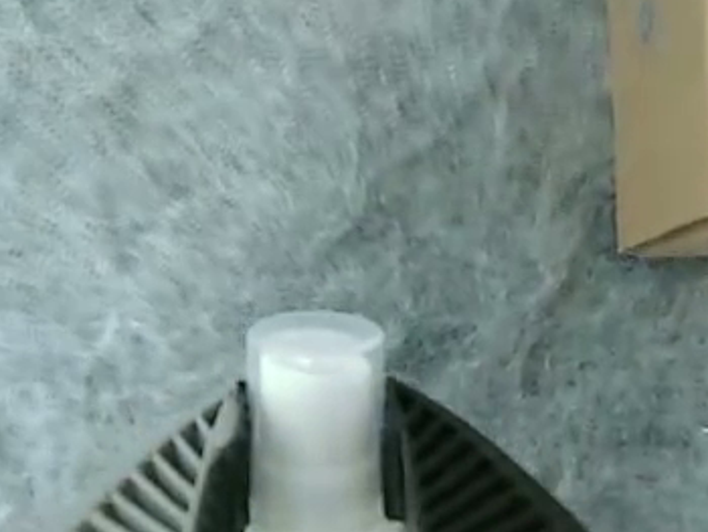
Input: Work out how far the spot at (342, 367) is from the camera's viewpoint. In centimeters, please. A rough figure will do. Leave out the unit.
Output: 12
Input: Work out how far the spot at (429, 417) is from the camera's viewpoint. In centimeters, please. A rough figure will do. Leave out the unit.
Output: 13
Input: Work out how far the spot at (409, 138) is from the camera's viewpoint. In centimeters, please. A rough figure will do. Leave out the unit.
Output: 18
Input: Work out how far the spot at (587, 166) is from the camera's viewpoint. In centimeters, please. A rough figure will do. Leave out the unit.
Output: 18
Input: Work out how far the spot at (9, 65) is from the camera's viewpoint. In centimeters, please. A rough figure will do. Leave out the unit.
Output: 18
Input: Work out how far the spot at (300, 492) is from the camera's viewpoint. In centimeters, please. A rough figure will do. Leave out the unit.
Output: 13
